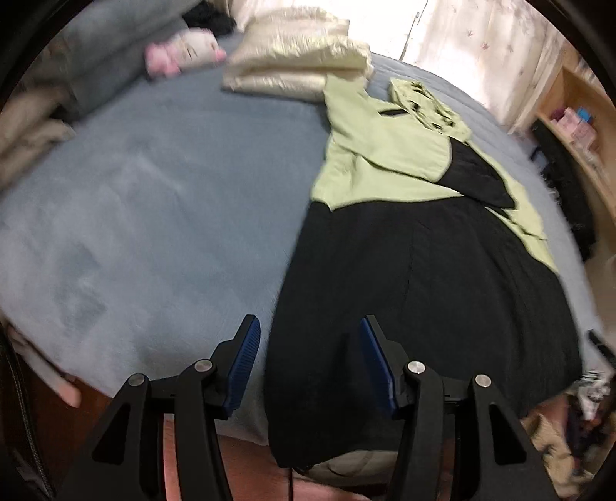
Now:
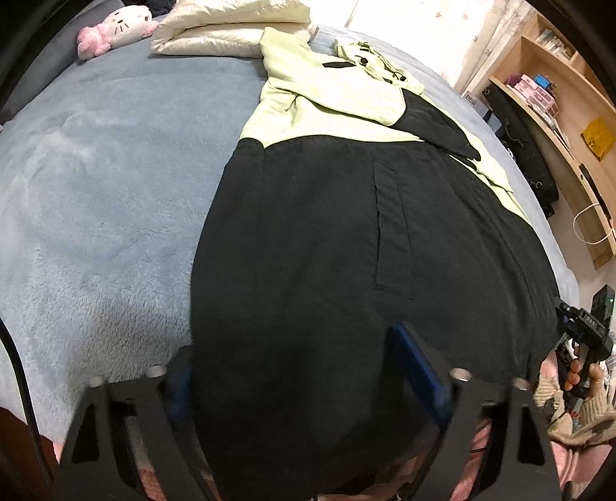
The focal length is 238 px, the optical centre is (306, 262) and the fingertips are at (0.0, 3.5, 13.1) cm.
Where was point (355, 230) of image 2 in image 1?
[389, 279]
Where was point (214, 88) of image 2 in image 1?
[285, 137]
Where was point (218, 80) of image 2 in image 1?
[287, 129]
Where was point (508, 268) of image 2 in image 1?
[515, 316]
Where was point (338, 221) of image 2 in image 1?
[378, 271]
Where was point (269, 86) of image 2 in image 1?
[333, 144]
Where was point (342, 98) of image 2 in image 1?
[393, 154]
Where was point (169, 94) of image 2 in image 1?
[246, 139]
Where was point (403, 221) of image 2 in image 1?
[429, 275]
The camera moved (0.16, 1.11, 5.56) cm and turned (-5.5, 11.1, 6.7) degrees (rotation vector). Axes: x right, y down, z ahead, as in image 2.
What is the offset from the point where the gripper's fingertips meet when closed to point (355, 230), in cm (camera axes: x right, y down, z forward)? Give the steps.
Match in image 1: (389, 279)
Lens distortion: too large to triangulate
Estimated depth: about 14.2 cm
Right of the camera = (x - centre x) * depth / focal length = (355 - 306) * 14.2 / 238 = 2.9 cm
Down from the camera = (y - centre y) * depth / focal length = (230 - 262) * 14.2 / 238 = -1.9 cm
Offset = (right, down, depth) - fingertips = (2.9, -1.9, 14.2) - (0.0, 3.5, 13.1) = (2.9, -5.4, 1.1) cm
Between the fingers? no
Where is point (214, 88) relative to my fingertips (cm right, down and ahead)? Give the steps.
Match in image 1: (285, 137)
Lens distortion: too large to triangulate
Estimated depth: about 18.7 cm
Right of the camera: about -9.8 cm
Down from the camera: about -18.4 cm
Offset = (right, down, depth) - fingertips = (-9.8, -18.4, 18.7) - (0.0, 3.5, 13.1) = (-9.8, -21.9, 5.6) cm
Between the fingers? no
